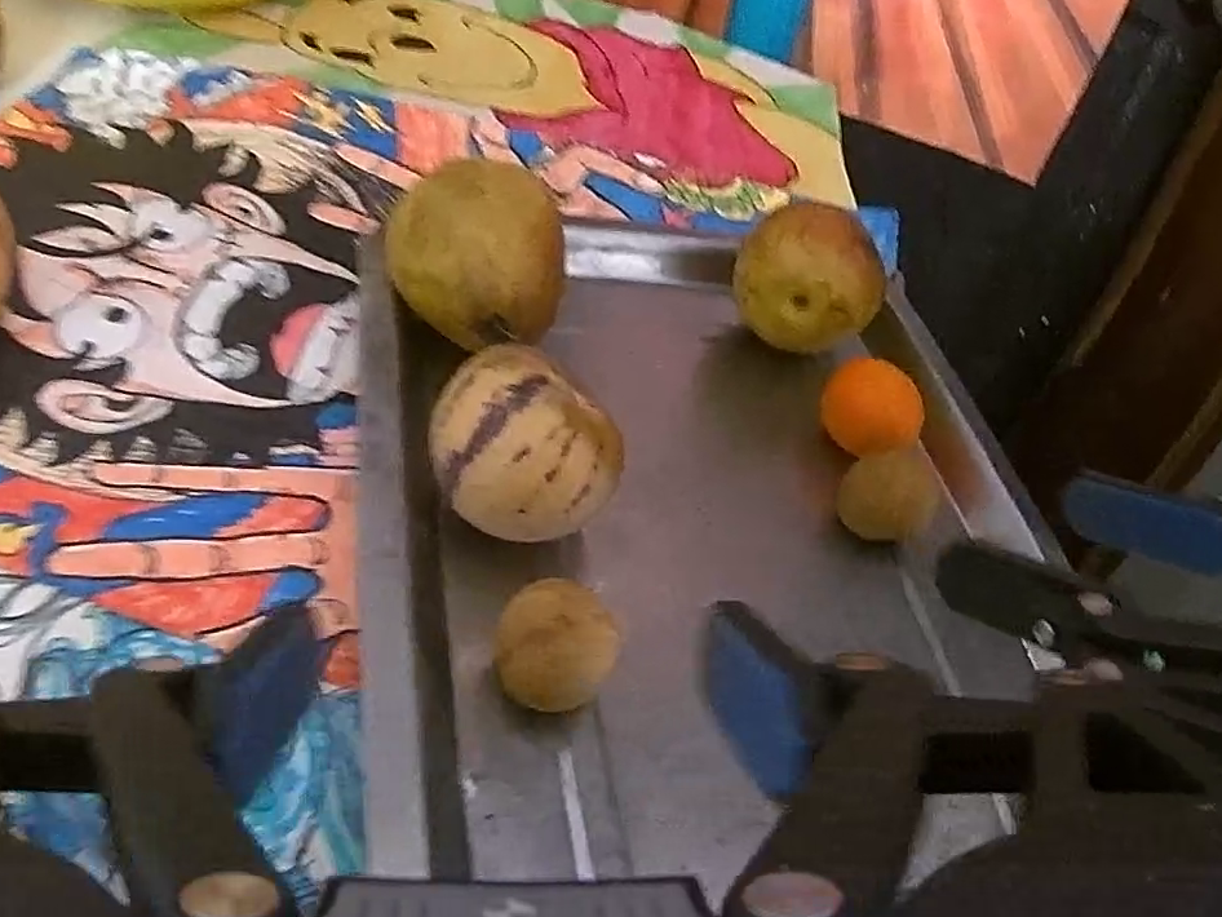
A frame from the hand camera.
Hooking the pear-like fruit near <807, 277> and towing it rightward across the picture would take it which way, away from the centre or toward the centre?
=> away from the centre
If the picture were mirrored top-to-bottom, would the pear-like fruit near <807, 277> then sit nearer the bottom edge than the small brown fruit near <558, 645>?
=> yes
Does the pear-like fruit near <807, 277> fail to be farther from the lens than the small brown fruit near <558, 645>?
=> no
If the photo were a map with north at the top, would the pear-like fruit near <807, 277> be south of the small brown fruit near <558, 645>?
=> no
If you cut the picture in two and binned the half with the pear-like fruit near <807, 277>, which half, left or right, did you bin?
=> right
